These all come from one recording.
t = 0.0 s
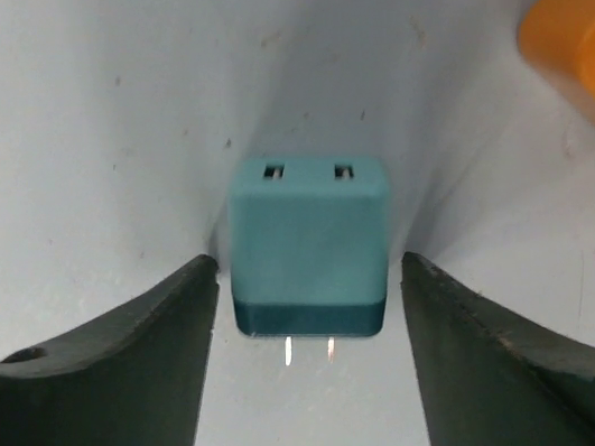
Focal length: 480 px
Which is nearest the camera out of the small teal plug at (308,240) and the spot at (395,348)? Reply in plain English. Of the small teal plug at (308,240) and the spot at (395,348), the shallower in depth is the small teal plug at (308,240).
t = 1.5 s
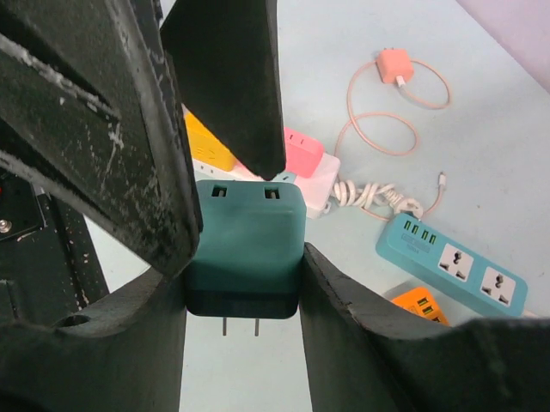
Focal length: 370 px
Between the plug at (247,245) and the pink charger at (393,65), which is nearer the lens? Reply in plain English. Looking at the pink charger at (393,65) and the plug at (247,245), the camera sits closer to the plug.
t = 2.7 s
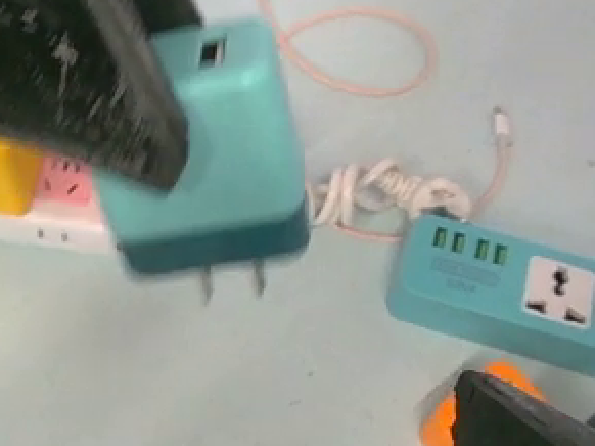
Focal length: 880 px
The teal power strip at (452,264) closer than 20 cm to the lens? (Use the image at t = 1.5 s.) Nope.
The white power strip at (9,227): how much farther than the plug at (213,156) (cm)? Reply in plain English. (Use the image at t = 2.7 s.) The depth gap between the plug at (213,156) and the farther white power strip at (9,227) is 28.2 cm.
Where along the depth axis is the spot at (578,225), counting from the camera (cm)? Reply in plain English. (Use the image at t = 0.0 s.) The distance between the lens and the spot at (578,225) is 14.3 cm.
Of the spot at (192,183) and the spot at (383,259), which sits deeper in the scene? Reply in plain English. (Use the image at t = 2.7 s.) From the camera's viewpoint, the farther of the spot at (192,183) and the spot at (383,259) is the spot at (383,259).
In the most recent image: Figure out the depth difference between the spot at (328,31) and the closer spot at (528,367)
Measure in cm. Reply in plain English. Taking the spot at (528,367) as the reference, the spot at (328,31) is farther away by 10.5 cm.
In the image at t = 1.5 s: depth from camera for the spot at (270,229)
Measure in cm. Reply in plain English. The depth of the spot at (270,229) is 11.9 cm.
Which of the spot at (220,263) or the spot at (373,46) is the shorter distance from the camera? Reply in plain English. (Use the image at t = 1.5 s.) In the depth comparison of the spot at (220,263) and the spot at (373,46), the closer one is the spot at (220,263).
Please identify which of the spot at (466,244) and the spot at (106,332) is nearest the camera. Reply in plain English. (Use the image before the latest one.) Between the spot at (466,244) and the spot at (106,332), the one more in the foreground is the spot at (106,332).
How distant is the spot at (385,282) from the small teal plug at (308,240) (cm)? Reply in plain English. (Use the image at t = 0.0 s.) As the crow flies, the small teal plug at (308,240) to the spot at (385,282) is 2.5 cm.
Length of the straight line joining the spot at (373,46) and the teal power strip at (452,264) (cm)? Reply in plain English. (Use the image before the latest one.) The segment joining the spot at (373,46) and the teal power strip at (452,264) has a length of 36.6 cm.
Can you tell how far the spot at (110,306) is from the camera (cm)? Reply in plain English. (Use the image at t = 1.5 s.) The spot at (110,306) sits 8.0 cm from the camera.
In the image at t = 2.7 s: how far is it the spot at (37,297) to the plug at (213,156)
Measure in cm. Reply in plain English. The distance of the spot at (37,297) from the plug at (213,156) is about 30.8 cm.
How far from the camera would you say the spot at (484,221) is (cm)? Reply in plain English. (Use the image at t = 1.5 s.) The camera depth at the spot at (484,221) is 49.0 cm.
